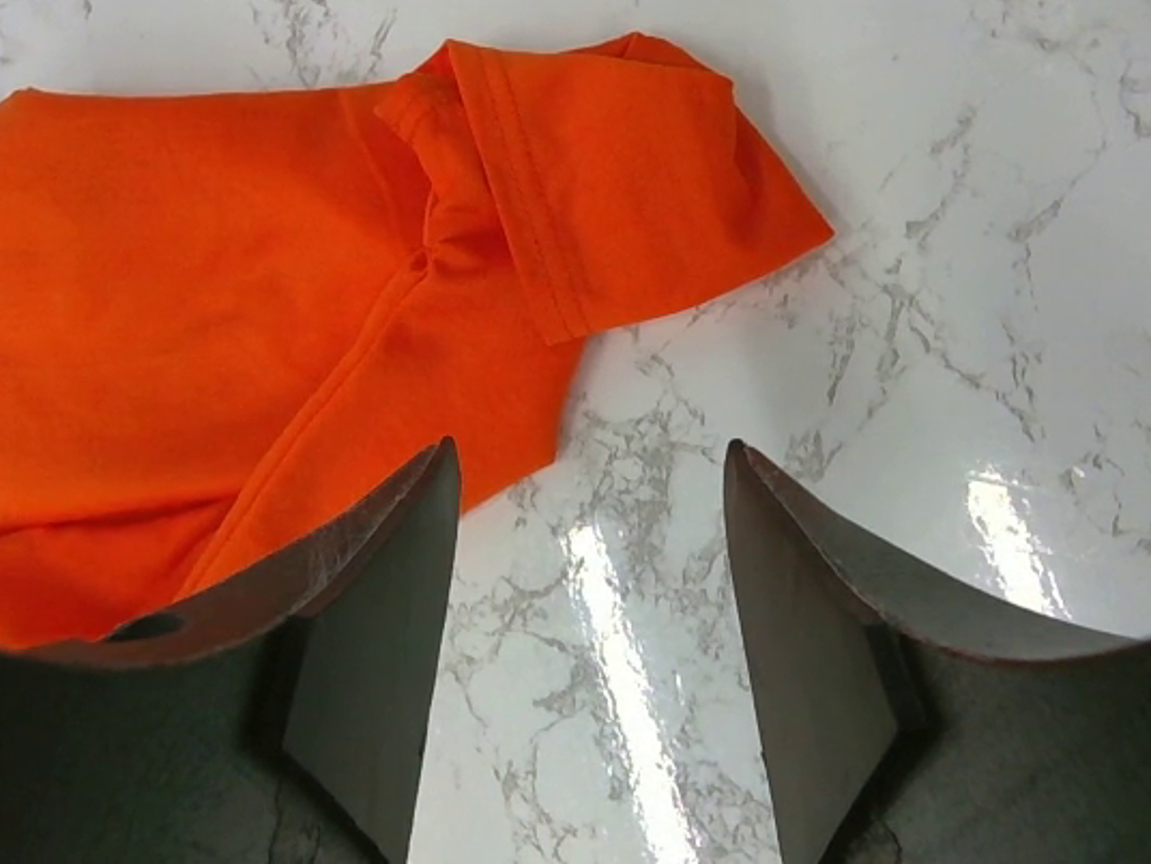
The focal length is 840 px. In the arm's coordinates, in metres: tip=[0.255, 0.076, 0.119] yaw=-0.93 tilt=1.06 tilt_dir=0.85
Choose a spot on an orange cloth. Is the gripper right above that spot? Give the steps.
Orange cloth: pixel (205, 310)
Going straight down, the gripper lands at: (721, 470)
Gap right in the image ≈ -0.173 m
Gap up in the image ≈ 0.058 m
Image right, in the arm's axes = (cos(yaw), sin(yaw)) = (cos(-0.93), sin(-0.93)) = (0.598, -0.802)
Image up, in the arm's axes = (-sin(yaw), cos(yaw)) = (0.802, 0.598)
Move = gap right * image right + gap up * image up = -0.173 * (0.598, -0.802) + 0.058 * (0.802, 0.598) = (-0.057, 0.173) m
New position = tip + move = (0.255, 0.076) + (-0.057, 0.173) = (0.198, 0.249) m
Length of the move = sqrt((-0.057)^2 + 0.173^2) = 0.182 m
Lined up (within 0.02 m)? 0.182 >= 0.02, so no
